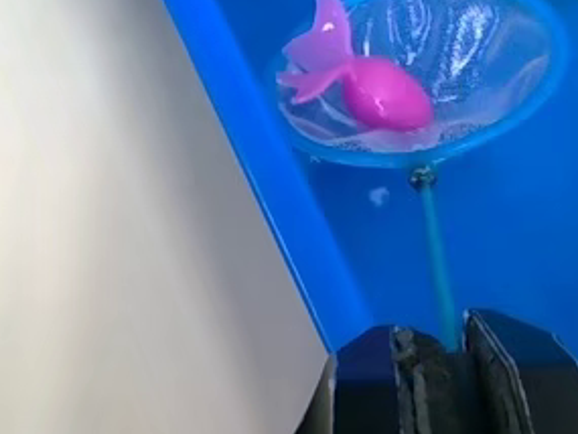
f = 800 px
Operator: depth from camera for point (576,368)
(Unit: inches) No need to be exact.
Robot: It's about 3 in away.
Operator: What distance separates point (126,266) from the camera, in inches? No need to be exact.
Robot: Maybe 9 in.
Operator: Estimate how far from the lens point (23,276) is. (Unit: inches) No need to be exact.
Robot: The depth is 9 in.
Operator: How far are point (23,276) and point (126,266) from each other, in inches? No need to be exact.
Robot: The distance is about 1 in.
